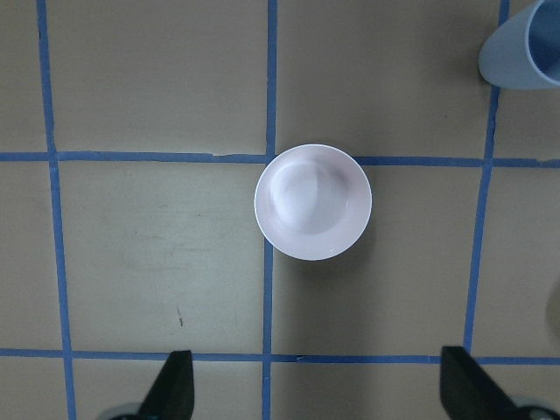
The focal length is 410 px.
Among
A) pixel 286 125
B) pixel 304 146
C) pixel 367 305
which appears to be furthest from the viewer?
pixel 367 305

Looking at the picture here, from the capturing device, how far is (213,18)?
41.3 centimetres

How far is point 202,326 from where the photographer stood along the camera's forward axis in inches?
19.01

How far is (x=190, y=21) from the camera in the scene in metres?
0.413

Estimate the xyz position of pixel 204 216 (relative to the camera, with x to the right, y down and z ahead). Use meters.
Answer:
(-0.092, 0.008, 0.456)

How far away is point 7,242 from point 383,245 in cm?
42.6

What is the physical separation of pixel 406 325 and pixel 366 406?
118 mm

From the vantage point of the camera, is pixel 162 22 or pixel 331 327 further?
pixel 331 327

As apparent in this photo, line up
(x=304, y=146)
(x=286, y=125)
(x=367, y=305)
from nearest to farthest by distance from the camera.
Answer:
(x=304, y=146) → (x=286, y=125) → (x=367, y=305)

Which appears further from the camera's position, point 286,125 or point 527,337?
point 527,337

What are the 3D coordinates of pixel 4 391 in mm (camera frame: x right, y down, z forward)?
(-348, 225, 501)

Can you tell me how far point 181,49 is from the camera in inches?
16.50

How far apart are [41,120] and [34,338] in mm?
257

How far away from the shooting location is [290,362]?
493 mm

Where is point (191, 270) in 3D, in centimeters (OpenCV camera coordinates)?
(-11.0, 7.1, 46.9)

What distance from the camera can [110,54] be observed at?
420 millimetres

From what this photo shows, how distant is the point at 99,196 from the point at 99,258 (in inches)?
2.84

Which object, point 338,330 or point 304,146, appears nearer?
point 304,146

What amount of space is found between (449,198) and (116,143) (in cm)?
36.7

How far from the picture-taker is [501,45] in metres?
0.369

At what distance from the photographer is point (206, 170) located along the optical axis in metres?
0.445

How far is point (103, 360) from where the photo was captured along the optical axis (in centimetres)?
49.2

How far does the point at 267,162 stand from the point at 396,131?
142 millimetres
